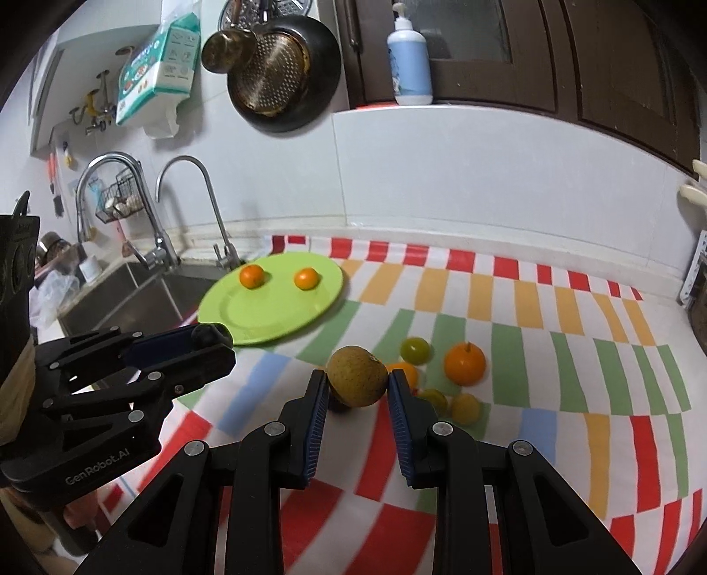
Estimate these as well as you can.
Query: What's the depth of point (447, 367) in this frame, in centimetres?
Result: Its depth is about 23.8 cm.
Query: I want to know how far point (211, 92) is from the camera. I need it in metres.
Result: Around 0.375 m.
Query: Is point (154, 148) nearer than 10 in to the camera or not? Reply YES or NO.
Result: NO
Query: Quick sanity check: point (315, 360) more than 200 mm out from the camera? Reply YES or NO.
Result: YES
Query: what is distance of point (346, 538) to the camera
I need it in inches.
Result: It's roughly 5.5 in from the lens.
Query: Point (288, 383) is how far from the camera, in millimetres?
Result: About 265 mm from the camera.
